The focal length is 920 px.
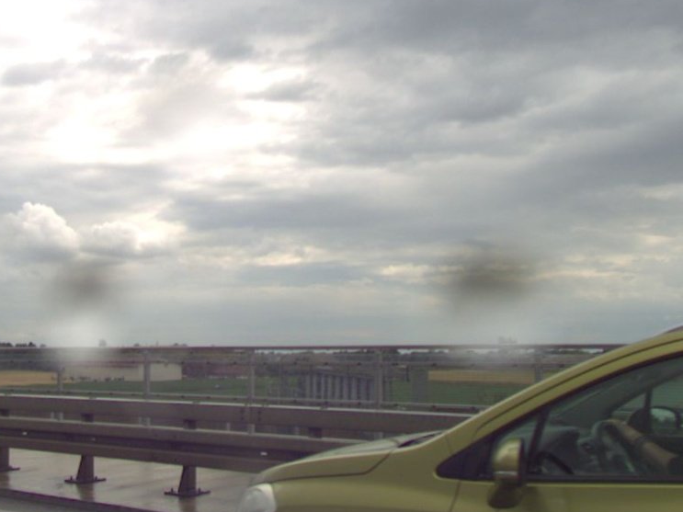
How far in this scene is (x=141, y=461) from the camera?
798cm

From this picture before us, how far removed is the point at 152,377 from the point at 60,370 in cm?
173

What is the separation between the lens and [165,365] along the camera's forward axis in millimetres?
12266

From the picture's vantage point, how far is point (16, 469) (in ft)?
30.8

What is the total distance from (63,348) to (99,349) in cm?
71

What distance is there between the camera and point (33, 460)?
10.2 metres

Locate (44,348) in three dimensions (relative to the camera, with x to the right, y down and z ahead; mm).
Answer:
(-4611, 1381, 13581)

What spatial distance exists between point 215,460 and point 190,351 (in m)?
4.88

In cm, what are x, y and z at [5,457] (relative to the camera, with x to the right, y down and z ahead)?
(-410, 238, 1052)

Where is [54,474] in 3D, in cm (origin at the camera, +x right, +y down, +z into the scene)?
(-299, 221, 905)

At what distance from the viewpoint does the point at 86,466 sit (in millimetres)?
9679

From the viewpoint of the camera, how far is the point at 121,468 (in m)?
9.60

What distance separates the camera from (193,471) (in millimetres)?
7964

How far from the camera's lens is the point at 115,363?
1277cm

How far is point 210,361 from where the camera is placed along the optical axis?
12.0 metres
